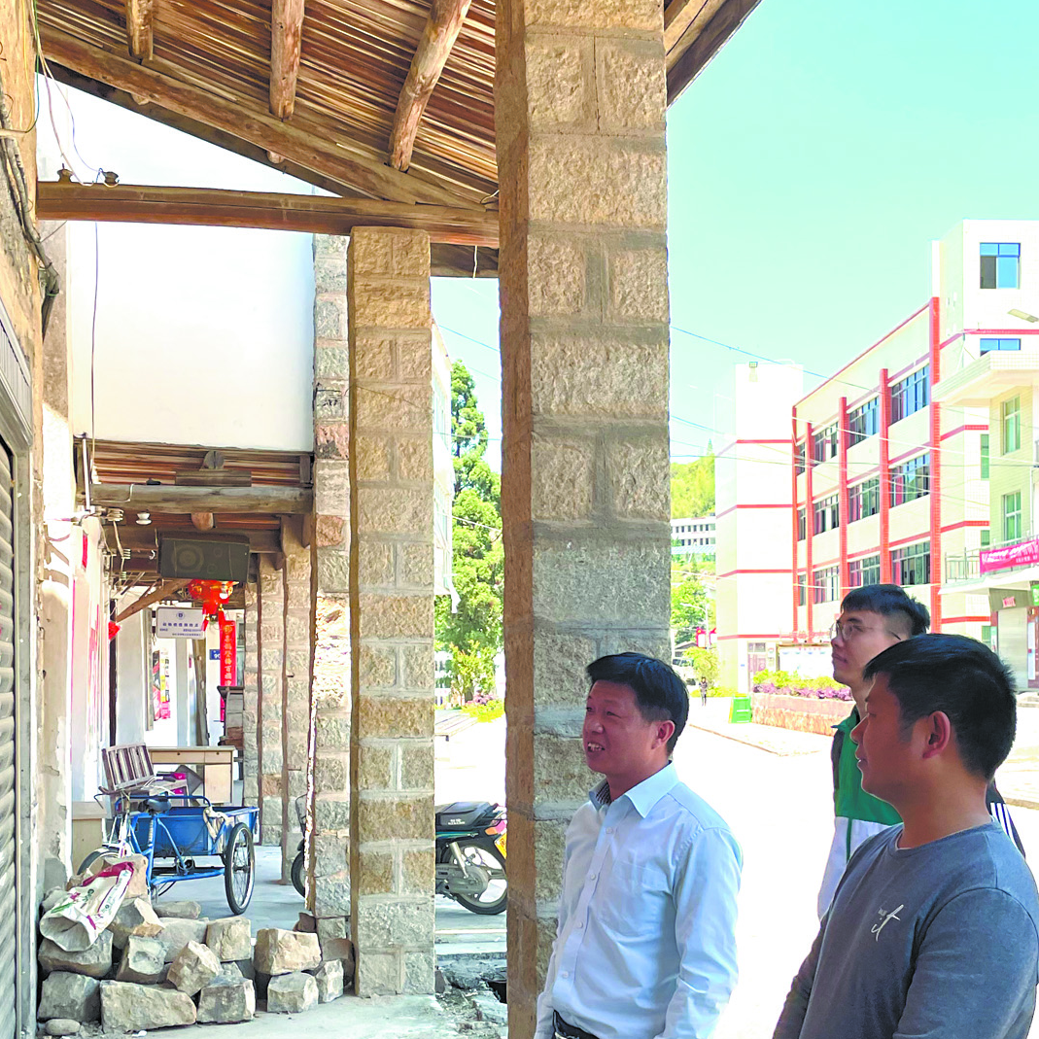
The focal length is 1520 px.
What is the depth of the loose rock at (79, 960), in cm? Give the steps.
Edges: (36, 957), (112, 955)
Actual span ≈ 35.2 cm
Span in pixels = √((112 − 36)² + (957 − 955)²) = 76 px
Distance from the camera = focal length × actual span ÷ span in pixels = 1520 × 35.2 ÷ 76 = 704.0 cm
